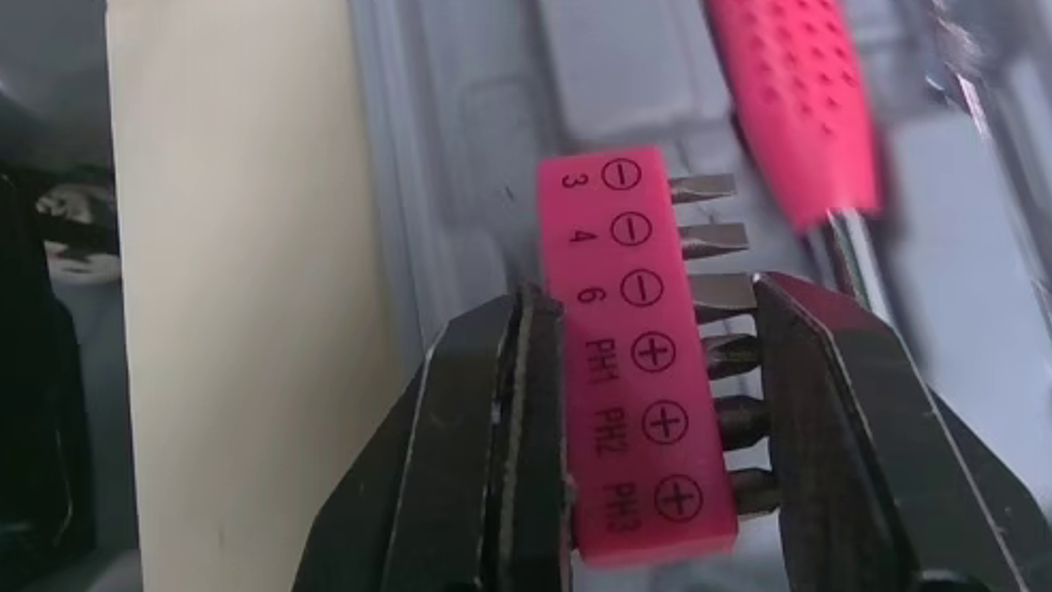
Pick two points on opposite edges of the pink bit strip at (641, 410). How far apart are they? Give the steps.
Real span ≈ 4.9 cm
Endpoints: (607, 153), (661, 559)
Apparent span = √((661 - 607)² + (559 - 153)²) = 410 px
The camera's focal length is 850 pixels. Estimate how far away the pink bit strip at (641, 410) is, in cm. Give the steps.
Distance = focal length × real span / apparent span = 850 × 4.9 / 410 = 10.2 cm
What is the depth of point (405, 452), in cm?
6.7
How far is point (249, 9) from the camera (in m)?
0.16
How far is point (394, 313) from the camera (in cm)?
12.9
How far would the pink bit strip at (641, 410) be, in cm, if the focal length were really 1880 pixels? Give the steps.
Distance = focal length × real span / apparent span = 1880 × 4.9 / 410 = 22.5 cm
